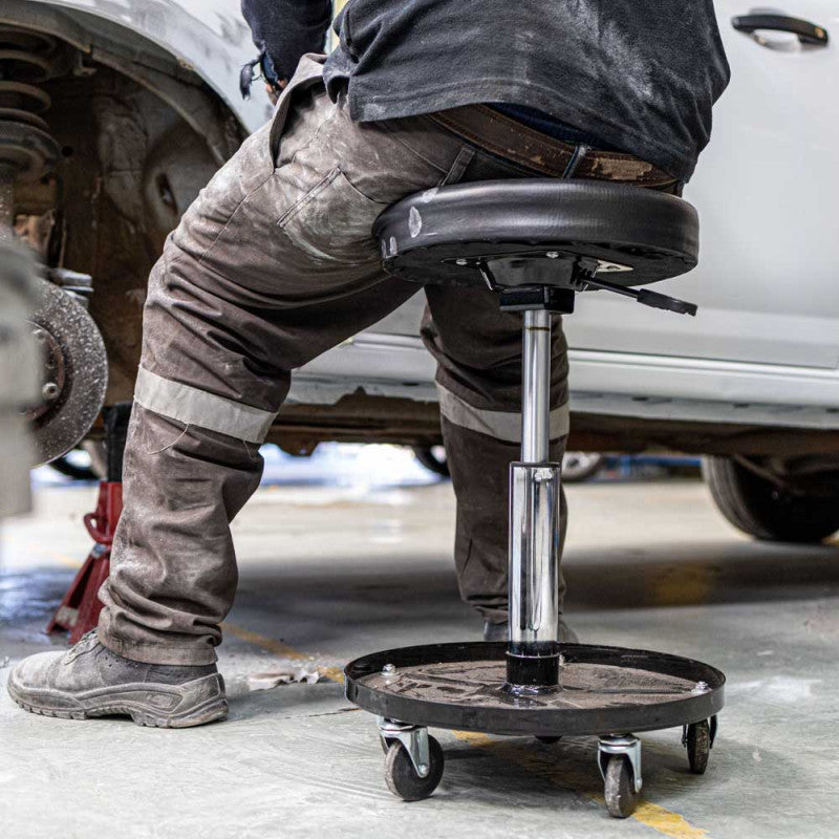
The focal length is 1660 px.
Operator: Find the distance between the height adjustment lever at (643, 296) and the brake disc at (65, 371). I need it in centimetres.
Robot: 85.2 cm
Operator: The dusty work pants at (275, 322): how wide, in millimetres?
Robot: 535 mm
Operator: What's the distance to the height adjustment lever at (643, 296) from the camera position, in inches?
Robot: 71.9 in
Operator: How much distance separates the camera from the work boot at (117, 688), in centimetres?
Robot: 199.7 cm
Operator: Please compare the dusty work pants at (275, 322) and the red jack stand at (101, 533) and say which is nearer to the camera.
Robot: The dusty work pants
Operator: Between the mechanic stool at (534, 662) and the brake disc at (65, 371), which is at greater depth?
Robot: The brake disc
